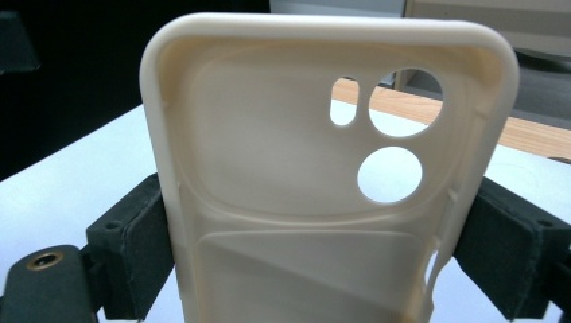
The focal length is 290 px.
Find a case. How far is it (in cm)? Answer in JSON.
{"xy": [283, 202], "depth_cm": 8.2}
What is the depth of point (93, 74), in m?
1.009
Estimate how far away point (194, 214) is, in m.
0.083
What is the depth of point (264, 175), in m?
0.080
